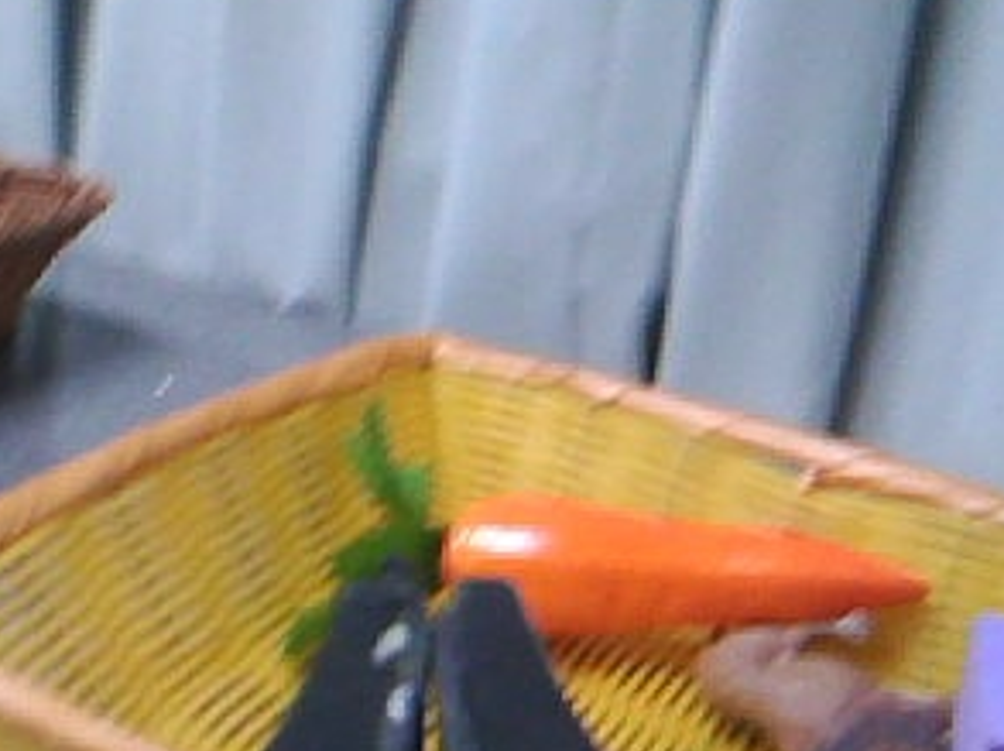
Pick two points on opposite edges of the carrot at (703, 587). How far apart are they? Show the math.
True size ≈ 12.7 cm
Opposite edges: (442, 551), (873, 612)
Size in the image = √((873 - 442)² + (612 - 551)²) = 435 px
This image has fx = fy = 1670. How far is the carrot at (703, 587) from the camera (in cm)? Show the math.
Distance = focal length × true size / size in the image = 1670 × 12.7 / 435 = 48.8 cm
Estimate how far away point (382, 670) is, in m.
0.096
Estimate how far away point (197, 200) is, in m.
0.843
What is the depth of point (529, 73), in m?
0.711
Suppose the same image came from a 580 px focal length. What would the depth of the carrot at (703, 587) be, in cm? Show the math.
Distance = focal length × true size / size in the image = 580 × 12.7 / 435 = 16.9 cm
